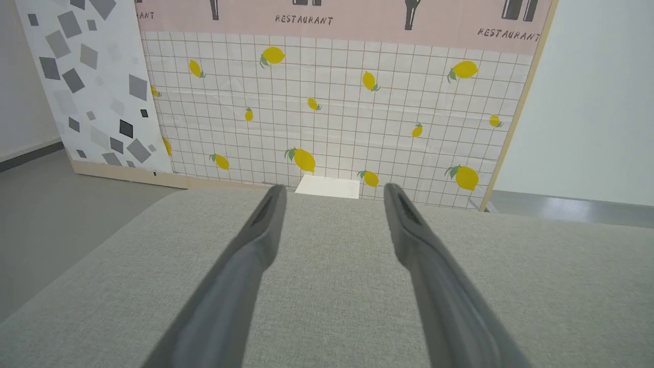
What is the depth value of point [114, 158] (cm)?
Answer:
Roughly 107.0 cm.
In this picture, how far from the camera is point [437, 96] (cm)?
Answer:
Roughly 77.1 cm.
Distance of point [182, 35] from the lens (cm)?
Answer:
Roughly 79.3 cm.
